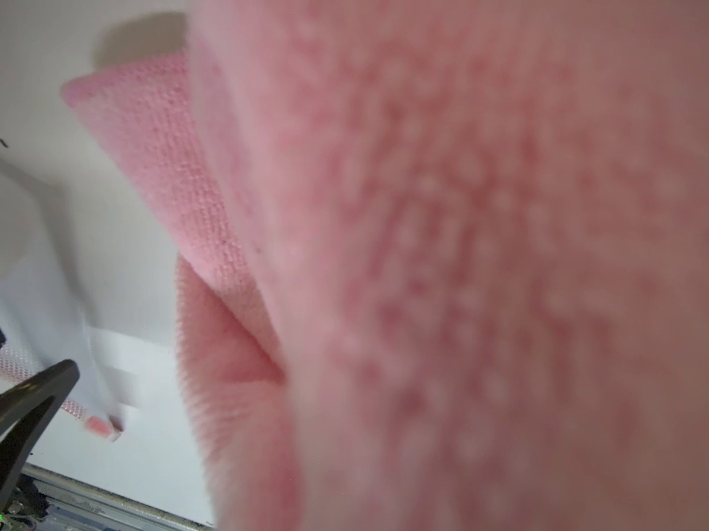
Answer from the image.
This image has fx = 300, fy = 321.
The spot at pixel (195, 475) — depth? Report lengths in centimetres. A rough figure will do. 22 cm
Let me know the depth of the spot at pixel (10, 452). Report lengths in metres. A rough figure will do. 0.15 m
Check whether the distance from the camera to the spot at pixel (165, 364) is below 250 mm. yes
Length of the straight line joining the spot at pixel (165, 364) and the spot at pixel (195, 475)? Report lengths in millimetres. 103 mm
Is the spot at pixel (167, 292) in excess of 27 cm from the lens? no
